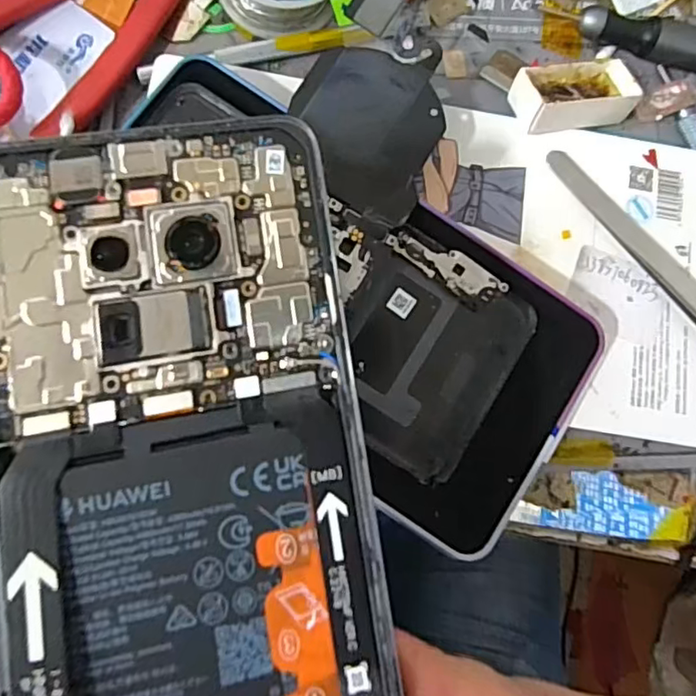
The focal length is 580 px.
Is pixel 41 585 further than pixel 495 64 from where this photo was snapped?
No

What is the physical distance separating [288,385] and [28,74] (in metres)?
0.19

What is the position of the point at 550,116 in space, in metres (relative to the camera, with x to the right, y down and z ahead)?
(0.080, -0.092, 0.216)

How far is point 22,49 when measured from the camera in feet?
0.69

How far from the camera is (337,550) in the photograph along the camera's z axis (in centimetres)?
12.6

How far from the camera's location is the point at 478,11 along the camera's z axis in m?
0.24

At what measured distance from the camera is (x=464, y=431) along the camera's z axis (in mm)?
213

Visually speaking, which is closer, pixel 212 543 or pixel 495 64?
pixel 212 543

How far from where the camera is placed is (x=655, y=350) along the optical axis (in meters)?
0.23

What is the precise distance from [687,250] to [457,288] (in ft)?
0.33

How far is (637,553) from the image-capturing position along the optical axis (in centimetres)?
24.3

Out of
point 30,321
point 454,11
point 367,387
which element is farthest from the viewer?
point 454,11

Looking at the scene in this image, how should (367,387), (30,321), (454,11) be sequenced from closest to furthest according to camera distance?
(30,321) < (367,387) < (454,11)

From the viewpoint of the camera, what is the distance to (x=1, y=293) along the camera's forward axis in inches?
4.44

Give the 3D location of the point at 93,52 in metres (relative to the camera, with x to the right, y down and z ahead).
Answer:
(-0.101, -0.117, 0.209)

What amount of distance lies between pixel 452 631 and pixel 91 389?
40.4 cm

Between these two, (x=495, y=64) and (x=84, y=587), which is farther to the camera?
(x=495, y=64)

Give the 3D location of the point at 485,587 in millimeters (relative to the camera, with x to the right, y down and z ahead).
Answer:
(103, 174, 476)

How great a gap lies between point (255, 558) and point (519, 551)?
0.42m

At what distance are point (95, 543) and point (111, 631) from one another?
16 mm

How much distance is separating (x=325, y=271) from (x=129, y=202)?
1.71 inches

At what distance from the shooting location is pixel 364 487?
128 mm

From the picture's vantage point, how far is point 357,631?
0.13m
